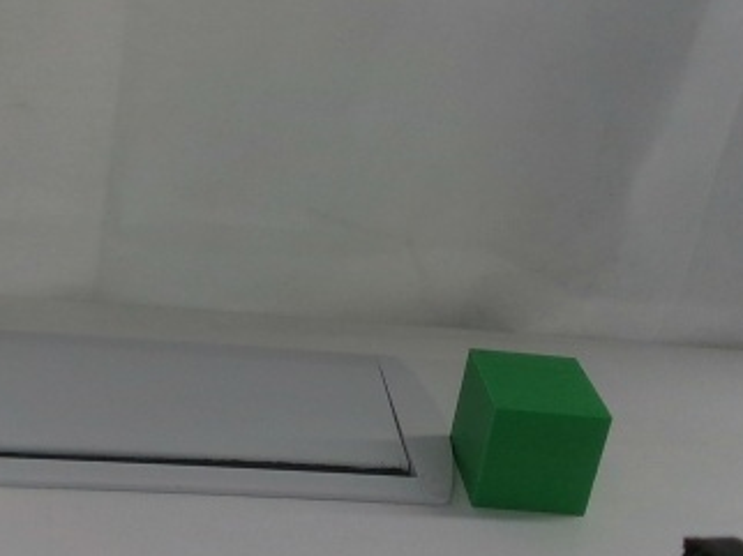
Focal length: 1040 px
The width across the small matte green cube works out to 7 centimeters.
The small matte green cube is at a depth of 43 centimeters.
